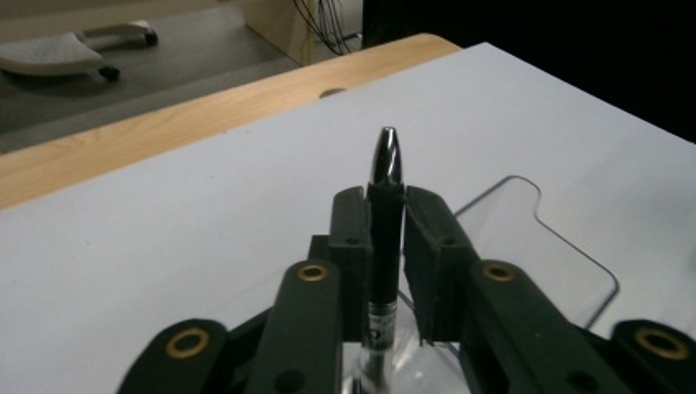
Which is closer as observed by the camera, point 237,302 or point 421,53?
point 237,302

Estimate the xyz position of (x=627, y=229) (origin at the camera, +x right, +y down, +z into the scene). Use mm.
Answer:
(230, 27, 288)

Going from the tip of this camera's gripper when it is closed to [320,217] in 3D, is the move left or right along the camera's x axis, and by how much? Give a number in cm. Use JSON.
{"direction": "left", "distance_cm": 3.0}

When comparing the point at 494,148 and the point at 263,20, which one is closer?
the point at 494,148

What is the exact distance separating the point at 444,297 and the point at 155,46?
76.44 inches

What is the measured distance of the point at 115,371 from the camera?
184 millimetres

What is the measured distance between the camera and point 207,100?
0.390m

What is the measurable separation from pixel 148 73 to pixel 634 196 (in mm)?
1675

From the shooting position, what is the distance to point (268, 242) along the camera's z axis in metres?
0.247

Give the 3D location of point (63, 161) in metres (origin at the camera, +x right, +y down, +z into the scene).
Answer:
(-0.248, -0.030, 0.308)

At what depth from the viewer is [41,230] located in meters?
0.236

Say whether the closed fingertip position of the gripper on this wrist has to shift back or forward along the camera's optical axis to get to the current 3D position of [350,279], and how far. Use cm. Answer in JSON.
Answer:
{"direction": "back", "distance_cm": 3.6}

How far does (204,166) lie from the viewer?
29.1 cm

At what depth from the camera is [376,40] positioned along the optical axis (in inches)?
55.24

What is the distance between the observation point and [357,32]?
1806 millimetres

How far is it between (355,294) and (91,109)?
156.9 cm

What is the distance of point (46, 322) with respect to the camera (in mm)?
197

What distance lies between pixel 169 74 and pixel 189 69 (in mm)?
84

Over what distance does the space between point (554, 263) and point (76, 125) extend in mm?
1482

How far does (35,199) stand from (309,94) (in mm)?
274

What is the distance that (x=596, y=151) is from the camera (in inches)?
14.08

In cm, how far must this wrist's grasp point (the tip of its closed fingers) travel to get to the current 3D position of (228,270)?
15.2

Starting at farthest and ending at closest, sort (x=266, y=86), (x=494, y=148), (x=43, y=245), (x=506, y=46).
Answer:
1. (x=506, y=46)
2. (x=266, y=86)
3. (x=494, y=148)
4. (x=43, y=245)

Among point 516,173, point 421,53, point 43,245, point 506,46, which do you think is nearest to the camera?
point 43,245

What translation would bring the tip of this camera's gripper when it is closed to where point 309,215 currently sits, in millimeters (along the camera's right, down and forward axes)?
(-38, 8, 154)

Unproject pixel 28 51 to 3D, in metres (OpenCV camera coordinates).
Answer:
(-1.185, -0.539, 1.317)
